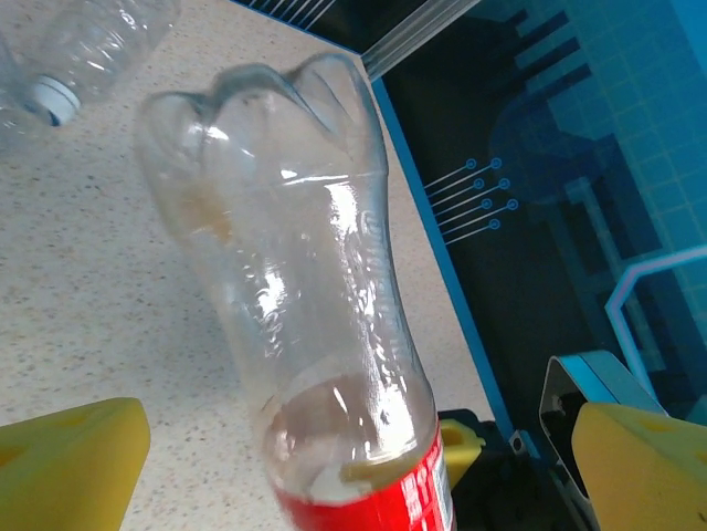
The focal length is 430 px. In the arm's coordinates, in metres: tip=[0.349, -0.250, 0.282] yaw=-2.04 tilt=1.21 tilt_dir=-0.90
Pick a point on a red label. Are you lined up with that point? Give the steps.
Red label: pixel (415, 503)
Where the gripper would land if it went straight down: (22, 482)
Error right in the image ≈ 0.053 m
Error up in the image ≈ -0.014 m
Image right, in the arm's axes = (cos(yaw), sin(yaw)) = (cos(-2.04), sin(-2.04)) = (-0.452, -0.892)
Image up, in the arm's axes = (-sin(yaw), cos(yaw)) = (0.892, -0.452)
Move = error right * image right + error up * image up = 0.053 * (-0.452, -0.892) + (-0.014) * (0.892, -0.452) = (-0.036, -0.041) m
Target = tip + move = (0.349, -0.250) + (-0.036, -0.041) = (0.313, -0.291) m
Distance to move = sqrt((-0.036)^2 + (-0.041)^2) = 0.055 m
Lined up (within 0.02 m)? 0.055 >= 0.02, so no
